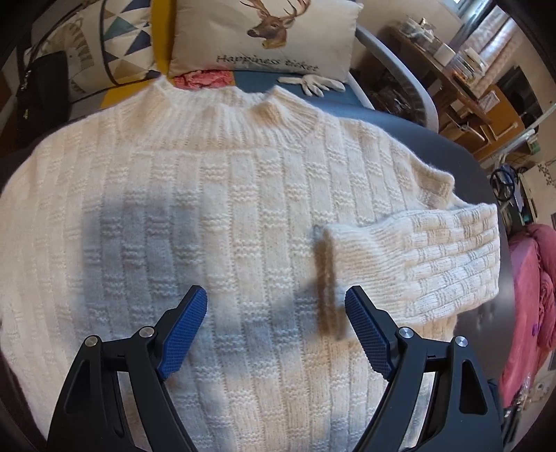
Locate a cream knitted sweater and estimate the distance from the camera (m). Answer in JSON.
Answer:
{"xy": [215, 208], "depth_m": 0.129}

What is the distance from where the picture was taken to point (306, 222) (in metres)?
0.140

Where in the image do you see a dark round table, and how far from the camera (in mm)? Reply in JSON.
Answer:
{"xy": [448, 153], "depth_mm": 251}

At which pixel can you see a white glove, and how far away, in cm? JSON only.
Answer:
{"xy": [316, 83], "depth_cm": 47.3}

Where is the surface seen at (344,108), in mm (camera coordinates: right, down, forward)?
(82, -144, 209)

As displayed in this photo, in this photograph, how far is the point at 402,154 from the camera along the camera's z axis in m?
0.182

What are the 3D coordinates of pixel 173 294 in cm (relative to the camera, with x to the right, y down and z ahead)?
(-5.9, 3.7, 11.0)

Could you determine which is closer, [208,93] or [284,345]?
[284,345]

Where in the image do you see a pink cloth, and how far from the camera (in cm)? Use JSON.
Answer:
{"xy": [201, 78], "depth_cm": 40.0}

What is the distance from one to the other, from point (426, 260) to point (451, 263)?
0.139ft

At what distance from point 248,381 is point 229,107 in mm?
197

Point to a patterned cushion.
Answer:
[107, 38]

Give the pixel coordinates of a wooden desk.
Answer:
(468, 103)

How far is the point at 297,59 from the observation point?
0.425 m

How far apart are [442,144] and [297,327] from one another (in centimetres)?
36.2

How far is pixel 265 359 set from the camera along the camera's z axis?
0.110 meters

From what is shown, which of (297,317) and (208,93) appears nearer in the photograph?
(297,317)

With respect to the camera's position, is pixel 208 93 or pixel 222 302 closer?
pixel 222 302

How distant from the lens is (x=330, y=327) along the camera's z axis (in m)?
0.124

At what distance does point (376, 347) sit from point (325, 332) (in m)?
0.055

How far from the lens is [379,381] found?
118 millimetres

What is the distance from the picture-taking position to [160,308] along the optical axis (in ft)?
0.346

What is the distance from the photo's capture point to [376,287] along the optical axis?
0.134 meters
